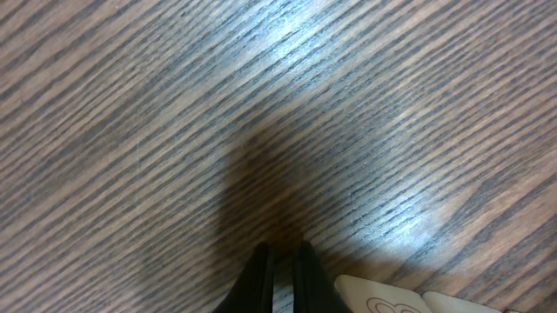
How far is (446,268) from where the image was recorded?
9.7 centimetres

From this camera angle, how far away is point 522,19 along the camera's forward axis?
0.08 metres

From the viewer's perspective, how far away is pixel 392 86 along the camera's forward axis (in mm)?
88

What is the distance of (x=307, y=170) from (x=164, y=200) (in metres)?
0.05

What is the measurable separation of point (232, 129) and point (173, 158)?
22mm

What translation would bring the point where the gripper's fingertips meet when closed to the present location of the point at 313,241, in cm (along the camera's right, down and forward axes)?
(1.2, -0.5, 0.1)

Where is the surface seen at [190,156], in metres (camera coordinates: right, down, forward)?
(-0.030, 0.000, 0.093)

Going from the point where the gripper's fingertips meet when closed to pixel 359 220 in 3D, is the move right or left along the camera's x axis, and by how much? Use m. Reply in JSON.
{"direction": "right", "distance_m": 0.027}

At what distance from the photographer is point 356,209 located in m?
0.09

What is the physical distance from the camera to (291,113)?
3.55 inches

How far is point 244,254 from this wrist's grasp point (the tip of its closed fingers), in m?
0.01

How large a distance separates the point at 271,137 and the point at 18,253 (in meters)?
0.10

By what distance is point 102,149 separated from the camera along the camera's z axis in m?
0.09

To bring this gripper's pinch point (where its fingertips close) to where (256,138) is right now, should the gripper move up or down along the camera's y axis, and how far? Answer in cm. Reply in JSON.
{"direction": "up", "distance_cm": 4.0}

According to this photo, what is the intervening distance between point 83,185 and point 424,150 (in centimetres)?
11.5

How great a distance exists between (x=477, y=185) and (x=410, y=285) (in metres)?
0.04

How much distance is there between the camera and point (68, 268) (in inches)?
3.97

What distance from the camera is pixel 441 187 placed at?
9.2 centimetres

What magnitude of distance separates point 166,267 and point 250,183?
0.142ft

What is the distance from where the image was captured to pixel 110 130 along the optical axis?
3.65 inches

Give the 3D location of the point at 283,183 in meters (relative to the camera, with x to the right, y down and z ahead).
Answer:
(0.001, 0.009, 0.094)

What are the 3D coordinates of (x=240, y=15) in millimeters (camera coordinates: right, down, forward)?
(-12, -43, 86)
